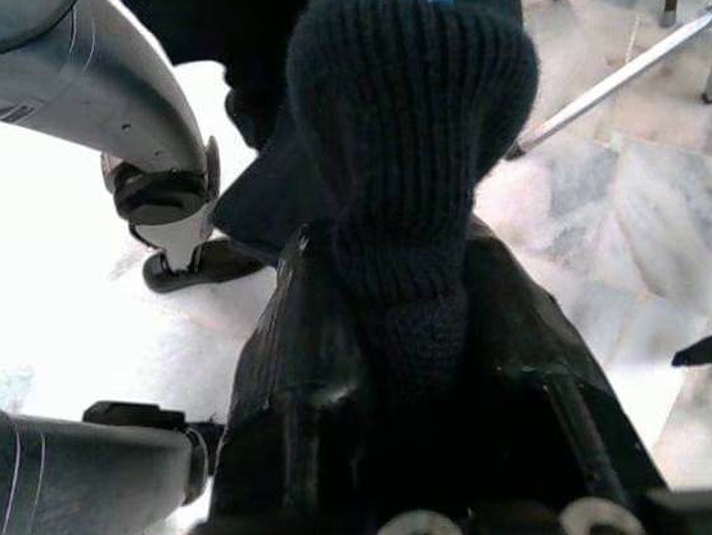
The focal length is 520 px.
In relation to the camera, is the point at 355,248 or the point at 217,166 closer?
the point at 355,248

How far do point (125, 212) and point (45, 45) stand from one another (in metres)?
0.193

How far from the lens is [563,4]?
1031 mm

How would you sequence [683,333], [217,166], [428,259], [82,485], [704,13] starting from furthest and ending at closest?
[683,333] → [704,13] → [217,166] → [82,485] → [428,259]

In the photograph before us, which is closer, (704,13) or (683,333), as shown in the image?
(704,13)

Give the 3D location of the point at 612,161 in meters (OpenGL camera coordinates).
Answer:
(0.471, 0.195, -0.940)

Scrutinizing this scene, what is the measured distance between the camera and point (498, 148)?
0.203 ft

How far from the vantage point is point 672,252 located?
0.900m

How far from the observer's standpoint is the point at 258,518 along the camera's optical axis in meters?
0.063

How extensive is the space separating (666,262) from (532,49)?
983mm

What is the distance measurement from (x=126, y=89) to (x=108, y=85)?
1.4 cm

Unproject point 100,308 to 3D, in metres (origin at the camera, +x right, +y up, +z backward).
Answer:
(-0.384, -0.060, -0.781)

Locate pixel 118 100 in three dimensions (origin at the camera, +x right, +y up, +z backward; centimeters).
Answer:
(-14.9, 10.5, -32.2)

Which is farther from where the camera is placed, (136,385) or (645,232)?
(645,232)

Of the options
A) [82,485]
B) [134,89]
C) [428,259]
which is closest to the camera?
[428,259]

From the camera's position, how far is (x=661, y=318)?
0.865 meters

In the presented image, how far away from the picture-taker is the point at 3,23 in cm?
24.3

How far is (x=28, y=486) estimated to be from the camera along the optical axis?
0.236 meters

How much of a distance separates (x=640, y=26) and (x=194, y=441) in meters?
1.130

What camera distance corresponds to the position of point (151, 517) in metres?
0.341

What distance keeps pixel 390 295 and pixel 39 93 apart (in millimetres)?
302

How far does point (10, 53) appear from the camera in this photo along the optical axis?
0.828ft
